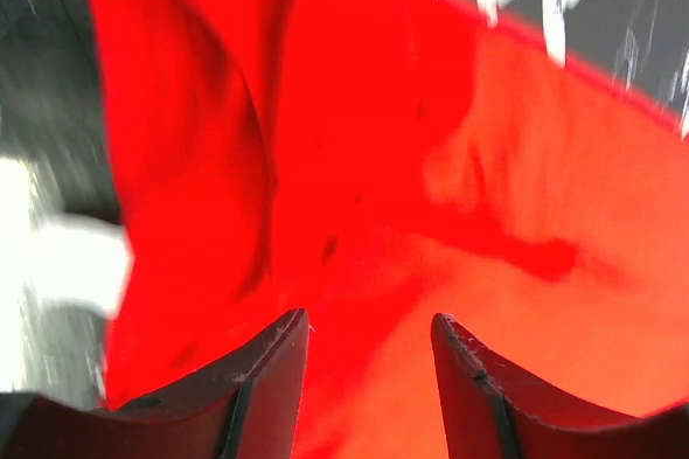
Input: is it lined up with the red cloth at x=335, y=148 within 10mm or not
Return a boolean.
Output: false
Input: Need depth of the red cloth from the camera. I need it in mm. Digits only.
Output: 183
